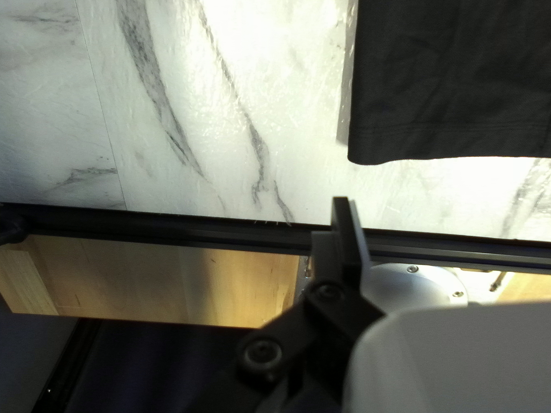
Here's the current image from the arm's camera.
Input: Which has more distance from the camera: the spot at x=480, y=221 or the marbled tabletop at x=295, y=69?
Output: spot at x=480, y=221
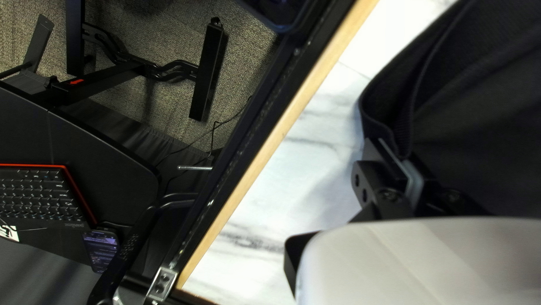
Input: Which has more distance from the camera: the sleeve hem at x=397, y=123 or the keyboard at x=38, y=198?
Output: keyboard
